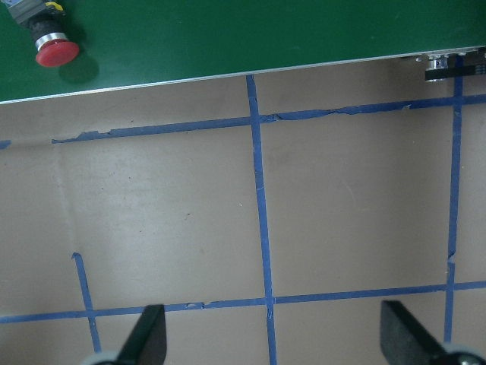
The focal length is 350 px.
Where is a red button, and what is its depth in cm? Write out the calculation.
Location: (56, 53)
Endpoints: (57, 40), (57, 66)
Apparent size = 66 - 40 = 26 px
Physical size ≈ 2.5 cm
Depth = focal length * physical size / apparent size = 350 * 2.5 / 26 = 33.7 cm
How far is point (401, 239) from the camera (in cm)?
45.1
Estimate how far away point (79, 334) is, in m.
0.490
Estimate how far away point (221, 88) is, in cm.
41.4
